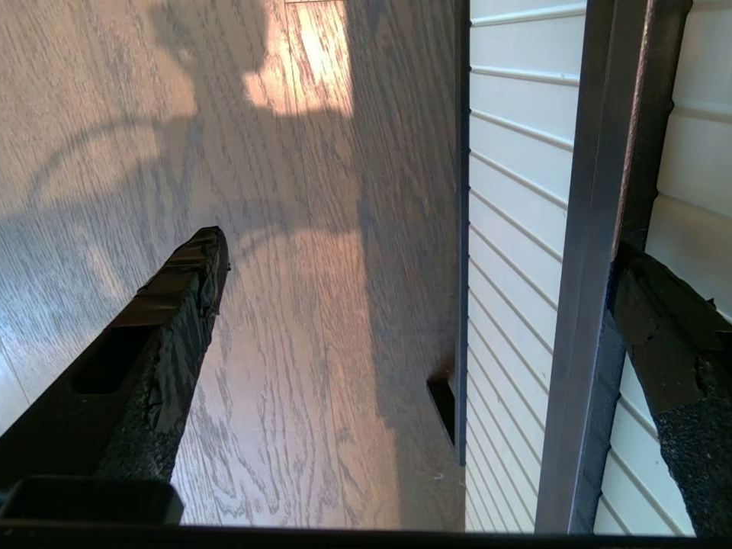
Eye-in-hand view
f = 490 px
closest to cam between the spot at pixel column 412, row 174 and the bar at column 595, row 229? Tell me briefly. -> The bar at column 595, row 229 is nearer the lens.
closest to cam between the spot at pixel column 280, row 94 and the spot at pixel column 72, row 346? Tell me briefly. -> The spot at pixel column 280, row 94 is nearer the lens.
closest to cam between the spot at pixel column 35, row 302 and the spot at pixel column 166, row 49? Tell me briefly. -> The spot at pixel column 166, row 49 is nearer the lens.
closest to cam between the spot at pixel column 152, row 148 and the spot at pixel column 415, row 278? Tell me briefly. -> The spot at pixel column 152, row 148 is nearer the lens.
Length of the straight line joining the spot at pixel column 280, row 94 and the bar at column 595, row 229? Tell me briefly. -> About 0.281m.
